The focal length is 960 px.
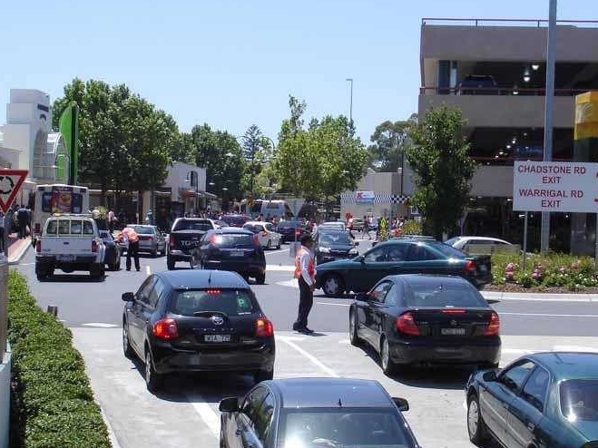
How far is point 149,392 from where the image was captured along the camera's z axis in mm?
13157

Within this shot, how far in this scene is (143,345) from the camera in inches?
533

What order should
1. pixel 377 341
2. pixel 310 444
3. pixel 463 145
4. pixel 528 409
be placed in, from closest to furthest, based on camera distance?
pixel 310 444 → pixel 528 409 → pixel 377 341 → pixel 463 145

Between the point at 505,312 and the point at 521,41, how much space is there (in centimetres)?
2223

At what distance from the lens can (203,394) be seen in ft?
43.1

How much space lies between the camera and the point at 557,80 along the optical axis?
158 ft

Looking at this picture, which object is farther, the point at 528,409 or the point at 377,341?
the point at 377,341

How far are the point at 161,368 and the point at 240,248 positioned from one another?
16.6m

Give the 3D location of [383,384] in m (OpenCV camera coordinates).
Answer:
(1.25, 2.37, 14.16)

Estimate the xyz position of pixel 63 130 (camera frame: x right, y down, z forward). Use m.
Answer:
(-16.42, -6.55, 67.82)

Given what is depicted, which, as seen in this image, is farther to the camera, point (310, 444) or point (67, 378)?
point (67, 378)

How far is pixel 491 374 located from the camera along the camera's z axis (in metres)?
10.8

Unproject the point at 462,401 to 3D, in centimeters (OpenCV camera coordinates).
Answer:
(228, 247, 1334)

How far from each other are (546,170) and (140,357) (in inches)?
783

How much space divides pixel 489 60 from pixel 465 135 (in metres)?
5.96

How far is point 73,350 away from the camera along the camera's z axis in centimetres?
1165

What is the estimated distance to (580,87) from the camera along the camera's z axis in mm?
48875

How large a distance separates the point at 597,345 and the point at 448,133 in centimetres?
1712

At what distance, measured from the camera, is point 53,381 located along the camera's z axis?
981cm

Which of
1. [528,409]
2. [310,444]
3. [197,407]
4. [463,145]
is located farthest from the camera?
[463,145]

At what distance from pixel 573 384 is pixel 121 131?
66.9 metres

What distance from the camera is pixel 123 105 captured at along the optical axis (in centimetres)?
7401

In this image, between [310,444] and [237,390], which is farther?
[237,390]
